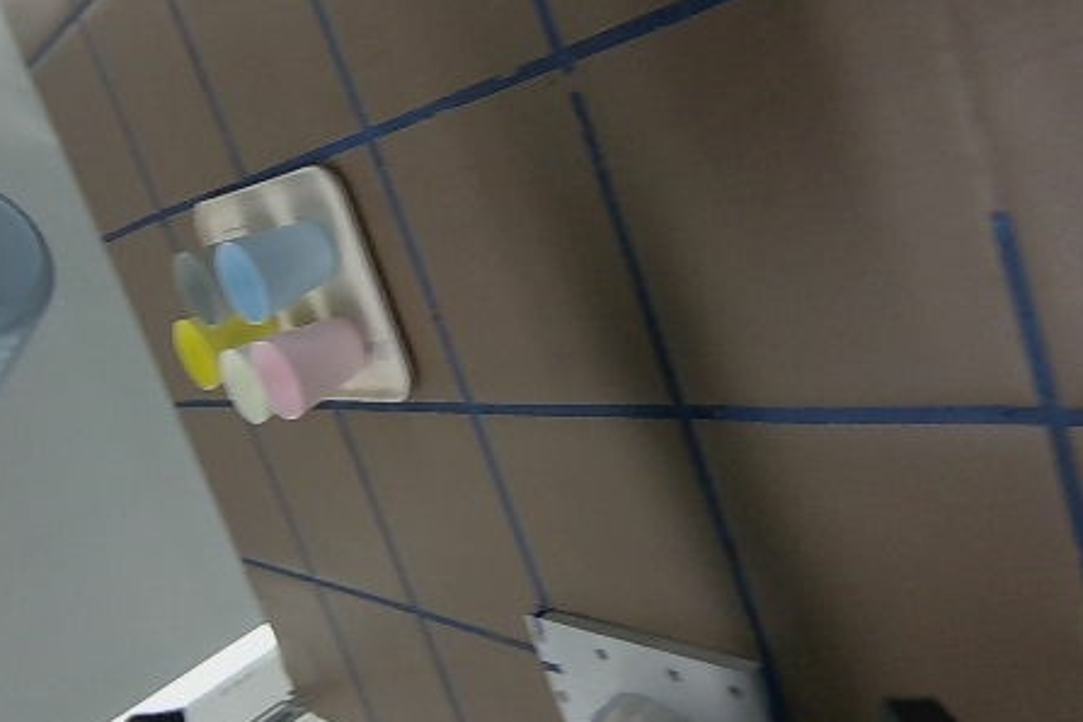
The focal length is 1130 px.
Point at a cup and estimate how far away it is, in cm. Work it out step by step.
Pixel: (267, 270)
Endpoints: (224, 288), (335, 251)
Size in the image = √((335 - 224)² + (288 - 251)²) = 117 px
Real size ≈ 10.2 cm
Distance from the camera = focal length × real size / size in the image = 1130 × 10.2 / 117 = 98.5 cm
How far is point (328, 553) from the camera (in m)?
1.318
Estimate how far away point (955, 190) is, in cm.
51.8
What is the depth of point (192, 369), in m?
1.150
